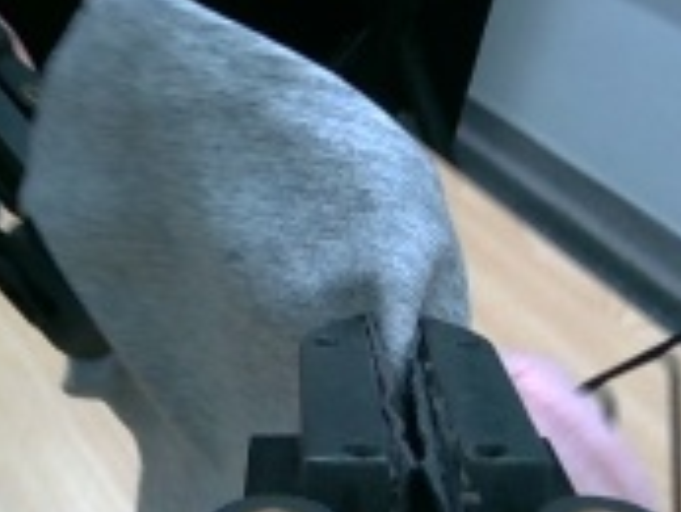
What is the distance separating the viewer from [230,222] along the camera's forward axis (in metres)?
0.122

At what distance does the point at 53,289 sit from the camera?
0.708ft

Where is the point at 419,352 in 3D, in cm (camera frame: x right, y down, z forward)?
(1.0, 1.3, 11.0)

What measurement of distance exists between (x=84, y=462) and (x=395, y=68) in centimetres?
133.7

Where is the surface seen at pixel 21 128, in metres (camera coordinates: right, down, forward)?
(-0.084, -0.033, 0.227)

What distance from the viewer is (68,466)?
42.8cm

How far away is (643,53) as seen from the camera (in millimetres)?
1572

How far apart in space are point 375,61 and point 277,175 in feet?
5.219

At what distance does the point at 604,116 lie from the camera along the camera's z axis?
1.679m

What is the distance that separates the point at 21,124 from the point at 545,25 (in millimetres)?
1631

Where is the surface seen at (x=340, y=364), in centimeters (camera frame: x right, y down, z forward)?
(0.0, 1.2, 9.4)

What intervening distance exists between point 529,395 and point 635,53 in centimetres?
149.0

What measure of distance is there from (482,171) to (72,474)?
5.071 ft

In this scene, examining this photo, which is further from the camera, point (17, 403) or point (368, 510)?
point (17, 403)

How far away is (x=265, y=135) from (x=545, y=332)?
1.510 feet

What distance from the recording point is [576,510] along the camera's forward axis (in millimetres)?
71

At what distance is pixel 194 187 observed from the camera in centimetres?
12.6

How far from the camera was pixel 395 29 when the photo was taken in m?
1.618

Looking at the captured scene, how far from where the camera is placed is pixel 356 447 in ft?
0.257

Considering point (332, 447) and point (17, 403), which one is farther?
point (17, 403)
